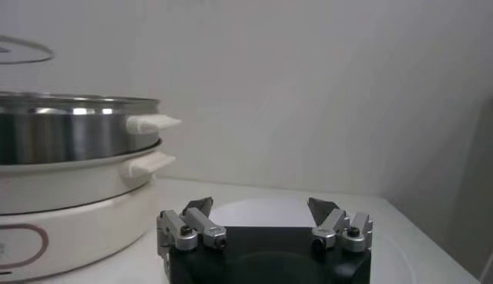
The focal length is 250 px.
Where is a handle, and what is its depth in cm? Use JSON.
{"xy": [148, 123], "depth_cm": 33.9}
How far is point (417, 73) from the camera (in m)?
0.592
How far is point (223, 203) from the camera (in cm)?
55.6
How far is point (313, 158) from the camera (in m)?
0.656
